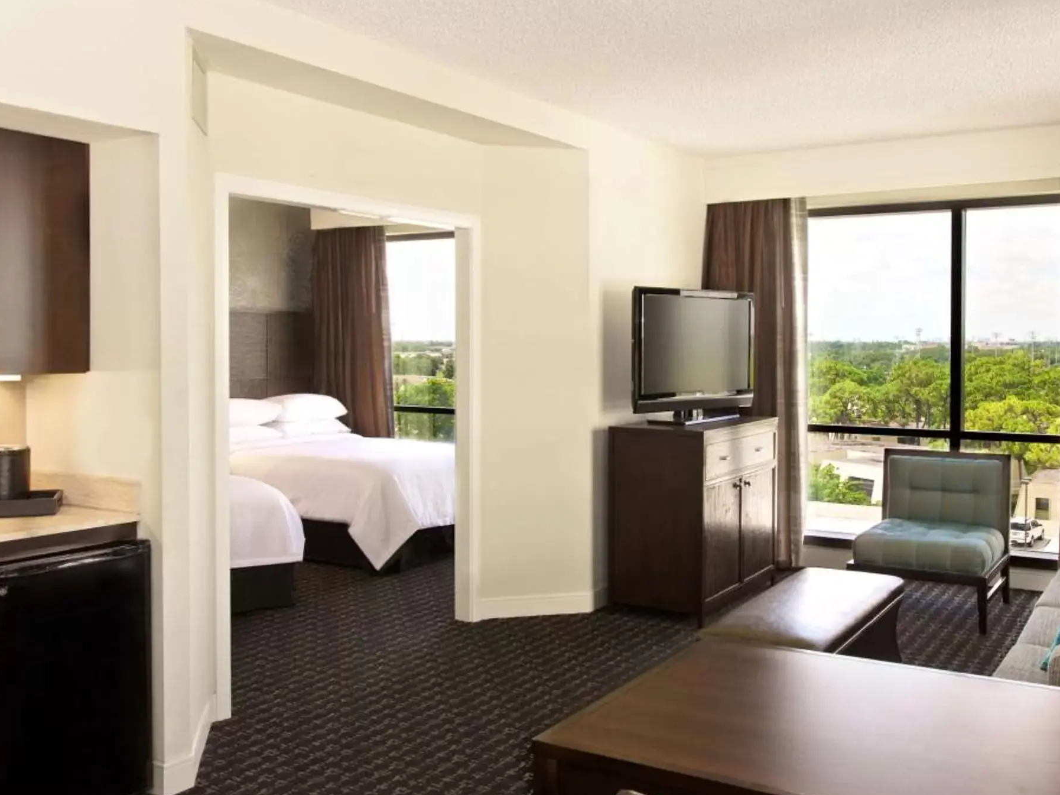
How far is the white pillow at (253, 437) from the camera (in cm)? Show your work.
Endpoints: (228, 447), (283, 435)
True size ≈ 37.7 cm
Size in pixels = sqrt((283 - 228)^2 + (447 - 435)^2) = 56 px
Focal length ≈ 1080 px
Depth = focal length * true size / size in pixels = 1080 * 37.7 / 56 = 727.1 cm
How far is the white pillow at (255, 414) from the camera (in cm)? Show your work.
Endpoints: (228, 412), (281, 412)
True size ≈ 36.6 cm
Size in pixels = 281 - 228 = 53 px
Depth = focal length * true size / size in pixels = 1080 * 36.6 / 53 = 745.8 cm
